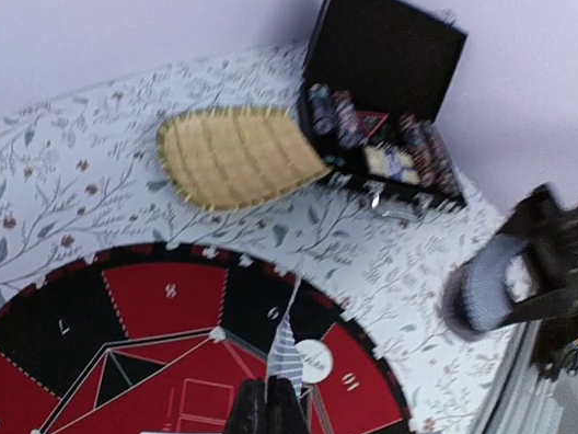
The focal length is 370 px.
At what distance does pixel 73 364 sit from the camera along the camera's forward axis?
0.281 metres

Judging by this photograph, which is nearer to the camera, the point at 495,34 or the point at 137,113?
the point at 137,113

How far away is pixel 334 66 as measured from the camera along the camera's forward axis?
0.615 meters

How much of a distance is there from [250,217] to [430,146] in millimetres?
384

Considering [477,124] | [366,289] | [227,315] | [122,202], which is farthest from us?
[477,124]

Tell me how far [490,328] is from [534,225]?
8.5 centimetres

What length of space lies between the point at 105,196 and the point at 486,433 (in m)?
0.564

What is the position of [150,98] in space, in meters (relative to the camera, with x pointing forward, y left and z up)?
(0.512, 0.206, 0.177)

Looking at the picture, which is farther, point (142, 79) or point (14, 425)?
point (142, 79)

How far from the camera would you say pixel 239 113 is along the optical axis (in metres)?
0.504

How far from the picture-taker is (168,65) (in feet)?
1.874

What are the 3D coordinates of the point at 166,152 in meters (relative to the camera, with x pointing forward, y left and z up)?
(0.430, 0.147, 0.077)

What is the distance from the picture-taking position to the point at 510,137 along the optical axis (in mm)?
663

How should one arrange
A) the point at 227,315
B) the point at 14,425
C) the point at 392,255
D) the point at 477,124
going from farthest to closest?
the point at 477,124, the point at 392,255, the point at 227,315, the point at 14,425

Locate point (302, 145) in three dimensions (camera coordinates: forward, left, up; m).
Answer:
(0.511, -0.019, 0.099)

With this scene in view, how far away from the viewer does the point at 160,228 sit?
1.308 ft

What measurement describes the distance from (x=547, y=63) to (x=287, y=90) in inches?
19.89

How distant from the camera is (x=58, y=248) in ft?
1.106

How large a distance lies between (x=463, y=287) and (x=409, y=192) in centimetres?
36.9

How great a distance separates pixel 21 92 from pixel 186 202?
0.283 meters

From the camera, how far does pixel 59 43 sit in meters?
0.388

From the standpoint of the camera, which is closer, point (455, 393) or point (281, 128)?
point (455, 393)

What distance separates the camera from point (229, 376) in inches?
13.09
